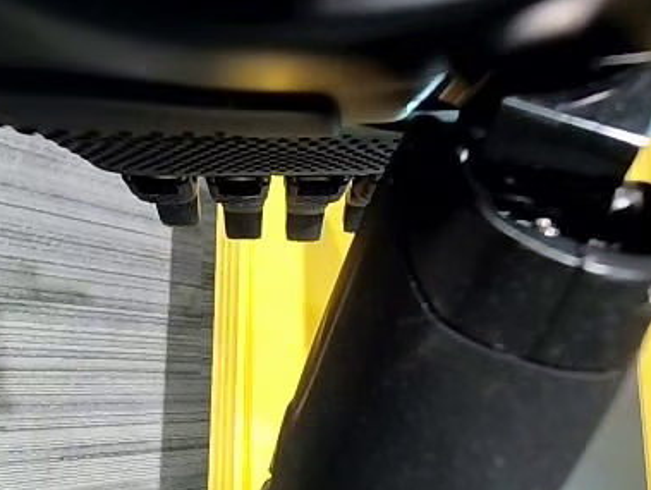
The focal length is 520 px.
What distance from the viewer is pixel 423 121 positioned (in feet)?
0.218

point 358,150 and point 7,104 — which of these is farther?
point 358,150

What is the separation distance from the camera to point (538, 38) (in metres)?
0.056

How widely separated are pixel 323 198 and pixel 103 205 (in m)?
0.573

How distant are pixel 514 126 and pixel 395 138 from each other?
0.025 m

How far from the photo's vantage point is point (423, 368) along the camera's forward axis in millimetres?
65

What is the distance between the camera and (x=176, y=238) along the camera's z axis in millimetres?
700

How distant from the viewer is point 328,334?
0.077 meters

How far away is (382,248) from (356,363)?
0.016m

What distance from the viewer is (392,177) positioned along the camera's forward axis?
0.069m

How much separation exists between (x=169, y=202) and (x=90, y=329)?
530mm

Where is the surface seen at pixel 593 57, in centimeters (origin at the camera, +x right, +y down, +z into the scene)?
(2.8, -2.0, 5.9)

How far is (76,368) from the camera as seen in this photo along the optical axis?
583mm

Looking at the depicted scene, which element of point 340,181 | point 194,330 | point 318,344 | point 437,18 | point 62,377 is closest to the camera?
point 437,18

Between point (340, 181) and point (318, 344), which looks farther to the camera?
point (340, 181)

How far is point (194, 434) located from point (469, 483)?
0.675 metres

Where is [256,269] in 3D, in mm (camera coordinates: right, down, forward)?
(-74, 26, 547)

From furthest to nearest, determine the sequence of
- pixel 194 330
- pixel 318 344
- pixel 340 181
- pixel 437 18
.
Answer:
pixel 194 330, pixel 340 181, pixel 318 344, pixel 437 18

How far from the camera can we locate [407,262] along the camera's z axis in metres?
0.064

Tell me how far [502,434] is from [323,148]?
0.163 ft

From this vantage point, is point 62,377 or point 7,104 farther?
point 62,377

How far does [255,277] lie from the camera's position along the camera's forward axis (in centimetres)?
54.4

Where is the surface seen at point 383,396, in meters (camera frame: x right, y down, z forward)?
(0.008, 0.020, 0.068)
